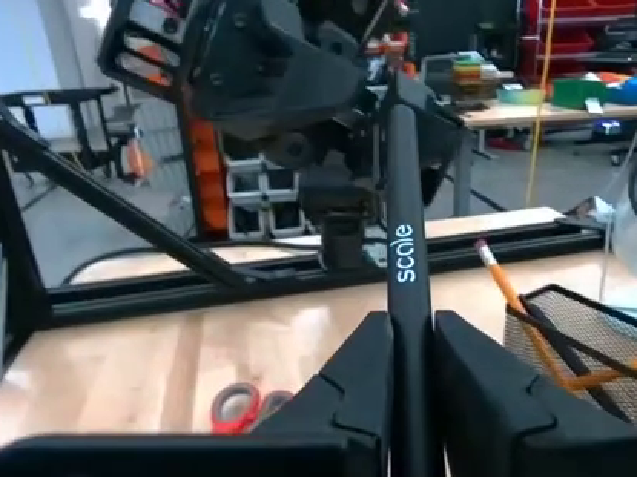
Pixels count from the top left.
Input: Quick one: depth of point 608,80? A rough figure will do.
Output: Roughly 227 cm.
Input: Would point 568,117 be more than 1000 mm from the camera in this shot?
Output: yes
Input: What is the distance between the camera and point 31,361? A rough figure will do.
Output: Close to 51 cm.
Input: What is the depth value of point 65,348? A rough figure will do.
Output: Roughly 52 cm from the viewpoint.
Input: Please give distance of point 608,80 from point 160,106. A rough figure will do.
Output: It's about 211 cm.
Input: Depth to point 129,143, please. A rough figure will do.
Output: The camera is 374 cm from point 129,143.
